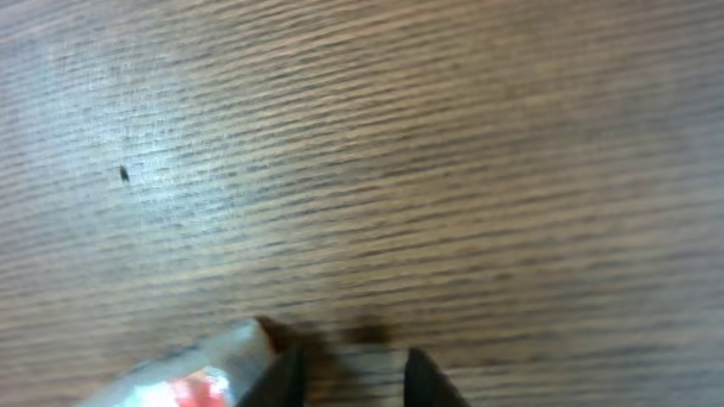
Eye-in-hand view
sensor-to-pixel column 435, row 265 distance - 10.4 centimeters.
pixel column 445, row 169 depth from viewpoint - 10.1 centimeters.
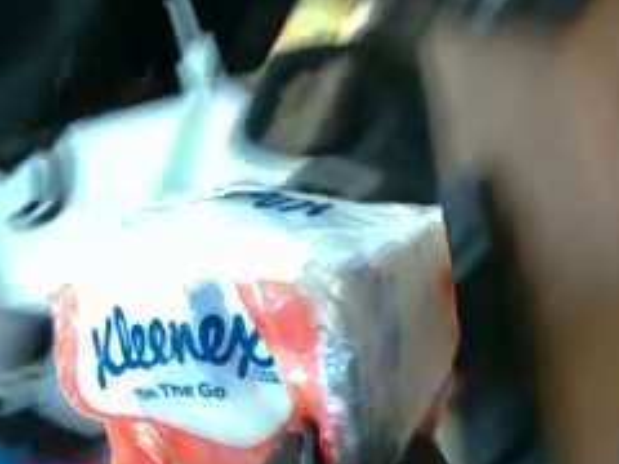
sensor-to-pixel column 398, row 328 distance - 9.6 centimeters.
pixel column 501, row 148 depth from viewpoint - 59.0 centimeters.
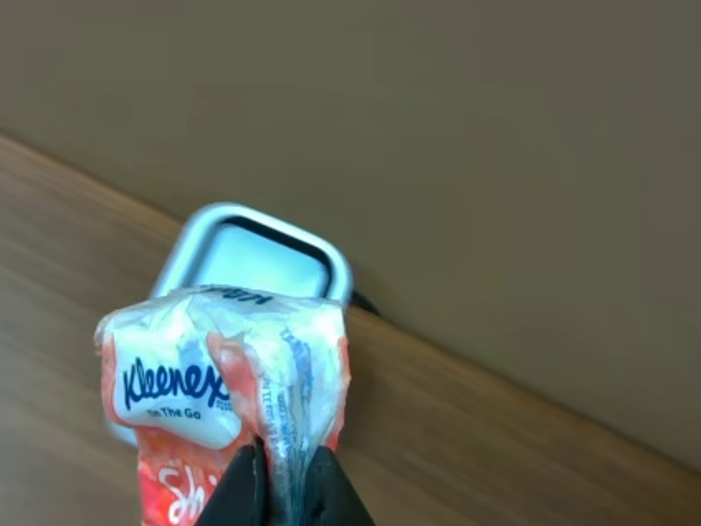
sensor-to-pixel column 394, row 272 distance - 35.2 centimeters.
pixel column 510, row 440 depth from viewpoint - 36.5 centimeters.
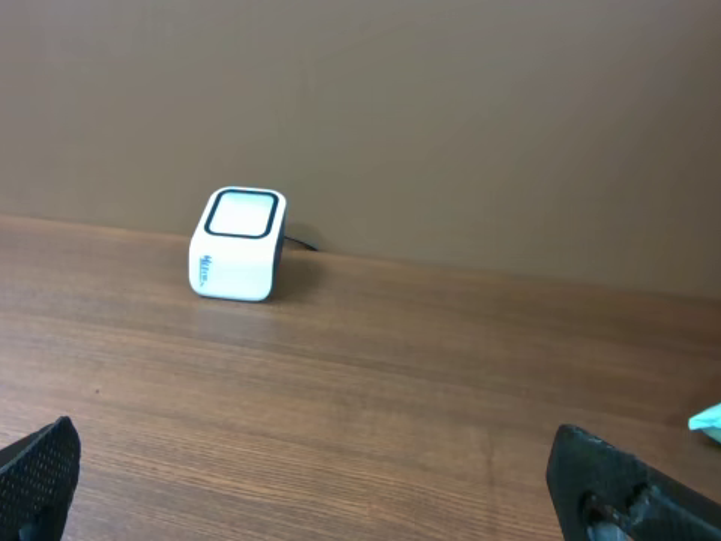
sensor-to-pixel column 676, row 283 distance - 61.8 centimeters.
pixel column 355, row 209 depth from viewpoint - 61.6 centimeters.
